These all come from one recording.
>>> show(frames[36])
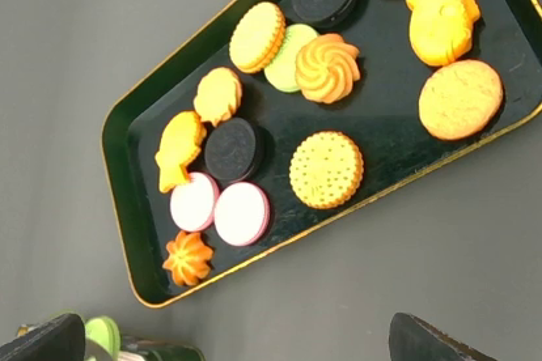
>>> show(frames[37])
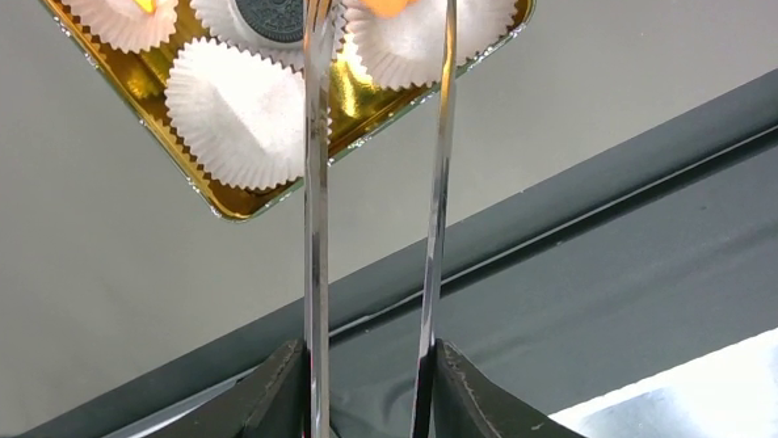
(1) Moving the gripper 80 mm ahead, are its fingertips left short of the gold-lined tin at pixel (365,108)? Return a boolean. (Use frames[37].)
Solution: true
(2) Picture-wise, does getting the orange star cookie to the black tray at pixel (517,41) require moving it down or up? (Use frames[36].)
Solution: up
